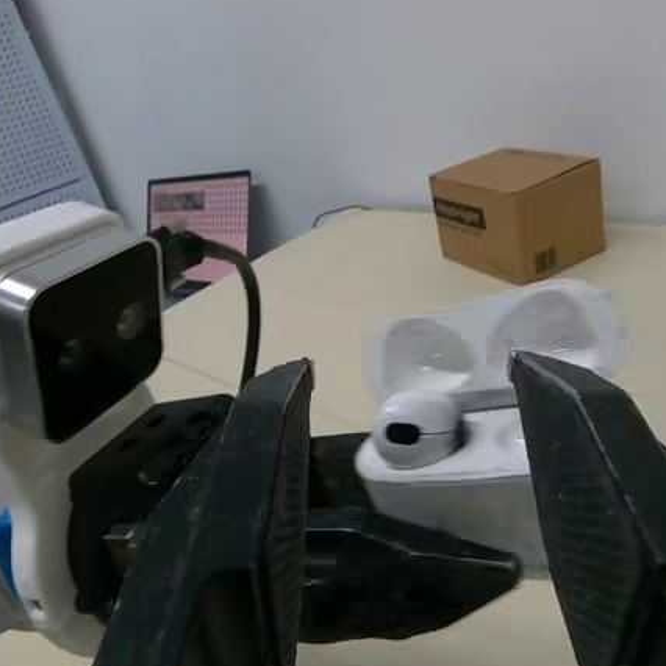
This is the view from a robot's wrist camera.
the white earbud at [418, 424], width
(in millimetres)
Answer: 17 mm.
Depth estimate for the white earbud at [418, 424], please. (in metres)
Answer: 0.118 m.
